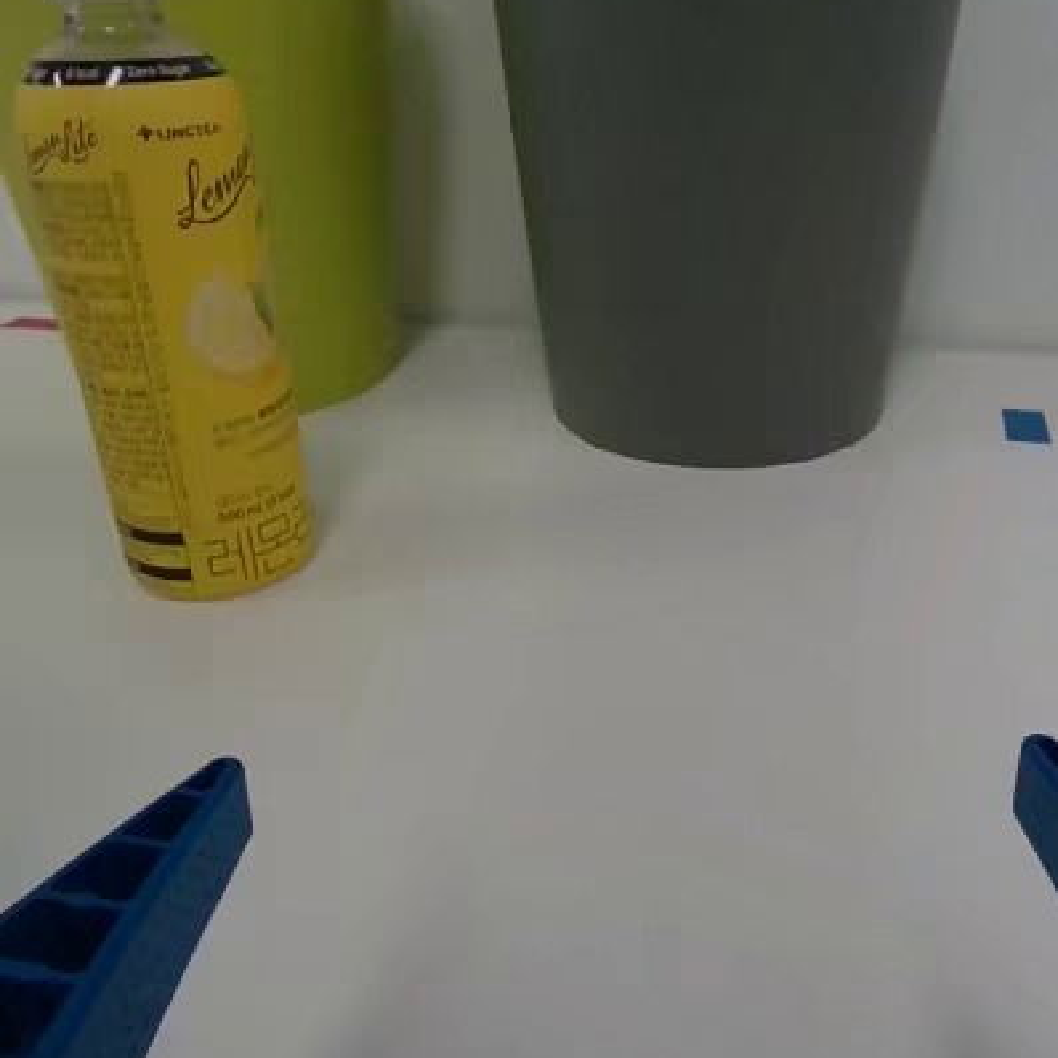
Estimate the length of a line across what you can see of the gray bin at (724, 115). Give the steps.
Actual size ≈ 16.5 cm
Opposite edges: (517, 148), (929, 148)
Size in the image = 929 - 517 = 412 px
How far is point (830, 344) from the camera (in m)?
0.425
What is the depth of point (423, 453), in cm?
45.6
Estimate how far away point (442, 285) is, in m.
0.615
